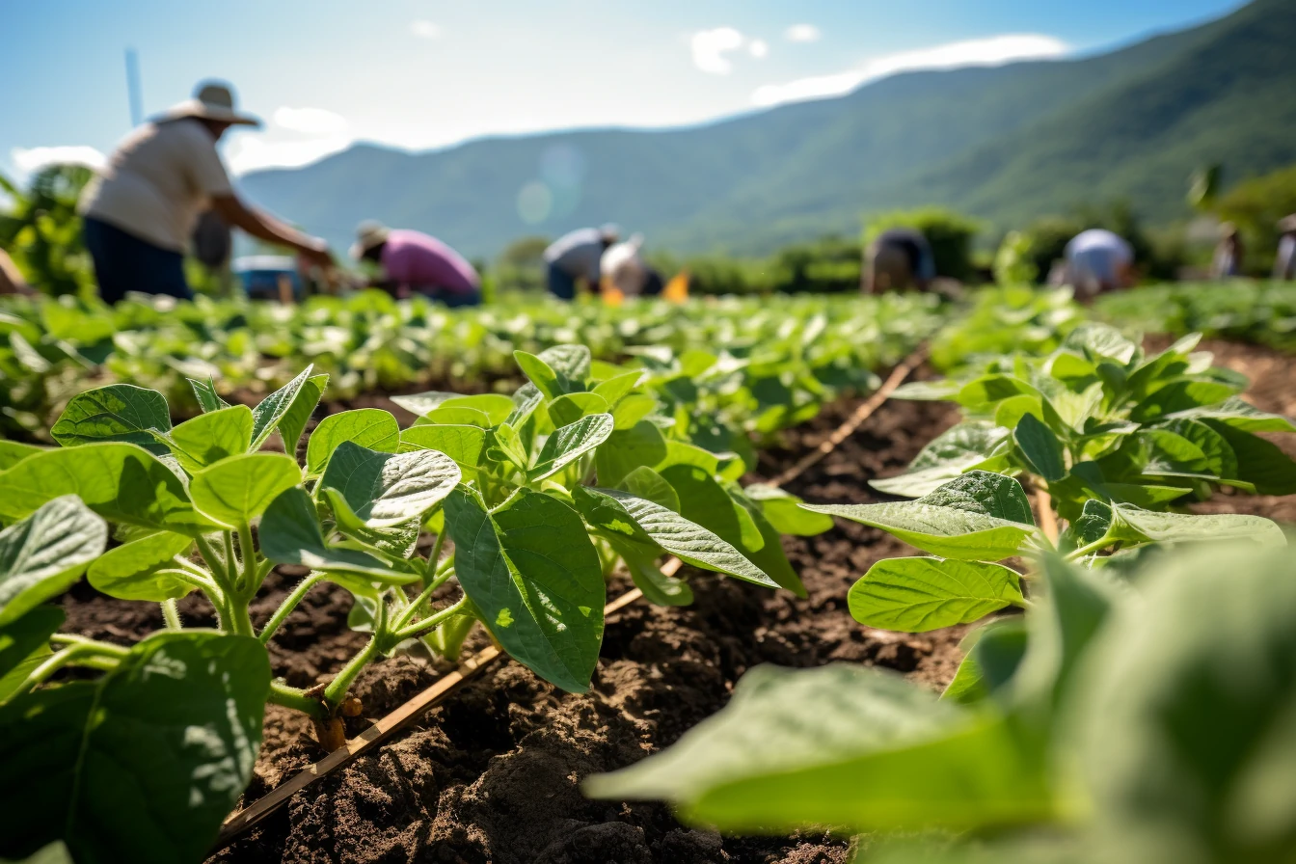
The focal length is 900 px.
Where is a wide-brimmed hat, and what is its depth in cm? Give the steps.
Location: (210, 106)
Edges: (158, 114), (259, 120)
Apparent size = √((259 - 158)² + (120 - 114)²) = 101 px
Physical size ≈ 38.9 cm
Distance = focal length × physical size / apparent size = 900 × 38.9 / 101 = 346.6 cm
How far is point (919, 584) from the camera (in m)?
0.895
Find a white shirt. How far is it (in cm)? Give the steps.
Location: (158, 183)
Edges: (101, 221), (215, 144)
Apparent size = √((215 - 101)² + (221 - 144)²) = 138 px
Physical size ≈ 44.4 cm
Distance = focal length × physical size / apparent size = 900 × 44.4 / 138 = 289.6 cm
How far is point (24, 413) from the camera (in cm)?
156.2
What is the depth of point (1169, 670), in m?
0.619
